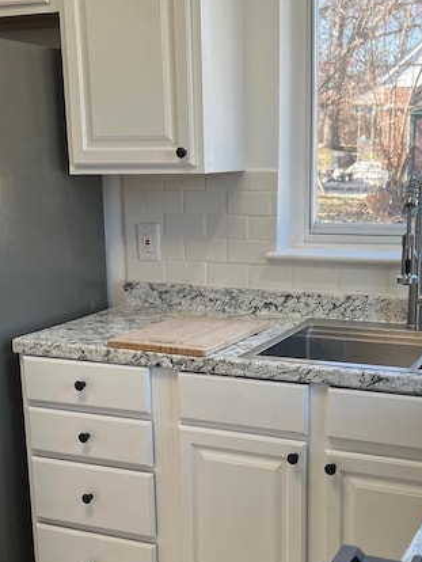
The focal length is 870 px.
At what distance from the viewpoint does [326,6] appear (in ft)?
9.50

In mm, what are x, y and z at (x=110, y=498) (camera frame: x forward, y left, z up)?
(2591, 304, -658)

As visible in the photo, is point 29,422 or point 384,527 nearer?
point 384,527

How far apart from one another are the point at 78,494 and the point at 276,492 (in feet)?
2.13

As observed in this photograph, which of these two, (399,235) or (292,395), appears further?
(399,235)

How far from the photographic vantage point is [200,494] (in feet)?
8.10

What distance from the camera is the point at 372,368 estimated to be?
2221 mm

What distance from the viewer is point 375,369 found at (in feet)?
7.28

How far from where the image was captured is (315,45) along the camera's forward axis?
292 cm

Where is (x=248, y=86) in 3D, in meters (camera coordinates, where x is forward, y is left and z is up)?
(2.87, -0.12, 0.62)

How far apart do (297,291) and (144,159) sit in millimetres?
662

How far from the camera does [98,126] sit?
2.73 meters

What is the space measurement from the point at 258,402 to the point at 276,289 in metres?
0.66

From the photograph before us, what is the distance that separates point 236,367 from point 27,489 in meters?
0.91

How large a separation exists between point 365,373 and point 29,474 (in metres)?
1.18

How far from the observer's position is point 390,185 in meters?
2.87

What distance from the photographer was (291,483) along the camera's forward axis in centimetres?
235

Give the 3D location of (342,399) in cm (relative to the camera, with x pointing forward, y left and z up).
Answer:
(224, -34, -31)

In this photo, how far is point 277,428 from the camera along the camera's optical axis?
7.64 feet

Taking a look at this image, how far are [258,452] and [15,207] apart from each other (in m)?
1.04

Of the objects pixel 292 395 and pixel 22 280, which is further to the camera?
pixel 22 280
